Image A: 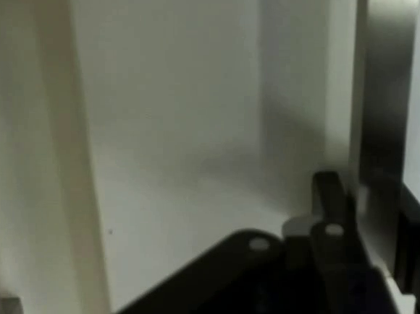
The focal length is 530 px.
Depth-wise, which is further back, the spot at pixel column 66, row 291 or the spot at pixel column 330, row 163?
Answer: In this photo, of the spot at pixel column 66, row 291 and the spot at pixel column 330, row 163, the more distant one is the spot at pixel column 66, row 291.
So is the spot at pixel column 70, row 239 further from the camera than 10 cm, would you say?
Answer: yes
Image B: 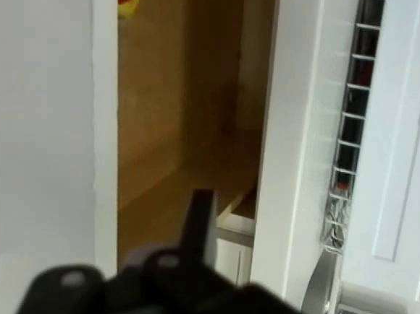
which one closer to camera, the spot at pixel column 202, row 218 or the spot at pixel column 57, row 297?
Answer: In the depth comparison of the spot at pixel column 202, row 218 and the spot at pixel column 57, row 297, the closer one is the spot at pixel column 57, row 297.
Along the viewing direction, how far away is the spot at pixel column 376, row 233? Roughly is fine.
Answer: The spot at pixel column 376, row 233 lies at roughly 63 cm from the camera.
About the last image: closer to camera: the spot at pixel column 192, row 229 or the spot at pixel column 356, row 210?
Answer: Of the spot at pixel column 192, row 229 and the spot at pixel column 356, row 210, the one in front from the camera's view is the spot at pixel column 192, row 229.
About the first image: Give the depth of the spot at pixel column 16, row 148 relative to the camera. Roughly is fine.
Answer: Measured from the camera, the spot at pixel column 16, row 148 is 27 cm away.
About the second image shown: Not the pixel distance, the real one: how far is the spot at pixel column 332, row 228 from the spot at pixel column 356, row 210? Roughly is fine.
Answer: Between the spot at pixel column 332, row 228 and the spot at pixel column 356, row 210, the distance is 5 cm.
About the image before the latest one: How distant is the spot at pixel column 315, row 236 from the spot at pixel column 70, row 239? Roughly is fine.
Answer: The 3D distance between the spot at pixel column 70, row 239 and the spot at pixel column 315, row 236 comes to 20 cm.
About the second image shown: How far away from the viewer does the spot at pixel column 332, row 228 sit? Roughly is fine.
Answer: Along the camera's viewing axis, the spot at pixel column 332, row 228 is 67 cm out.
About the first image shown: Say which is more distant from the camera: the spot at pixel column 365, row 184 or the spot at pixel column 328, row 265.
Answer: Out of the spot at pixel column 365, row 184 and the spot at pixel column 328, row 265, the one further from the camera is the spot at pixel column 365, row 184.
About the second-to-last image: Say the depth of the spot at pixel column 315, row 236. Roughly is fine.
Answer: The spot at pixel column 315, row 236 lies at roughly 12 cm from the camera.
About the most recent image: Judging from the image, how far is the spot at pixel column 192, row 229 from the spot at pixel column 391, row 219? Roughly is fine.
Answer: The straight-line distance between the spot at pixel column 192, row 229 and the spot at pixel column 391, row 219 is 54 cm.
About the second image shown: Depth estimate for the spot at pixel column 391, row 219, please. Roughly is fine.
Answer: The estimated depth of the spot at pixel column 391, row 219 from the camera is 62 cm.
